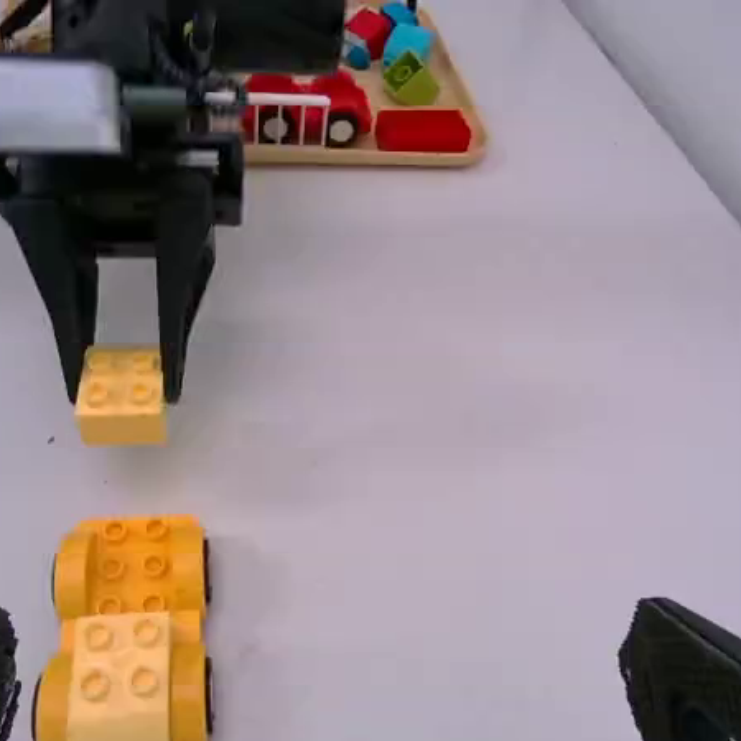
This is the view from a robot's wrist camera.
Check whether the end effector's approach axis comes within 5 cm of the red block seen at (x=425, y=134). No
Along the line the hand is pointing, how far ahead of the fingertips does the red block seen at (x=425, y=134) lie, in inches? 17 in
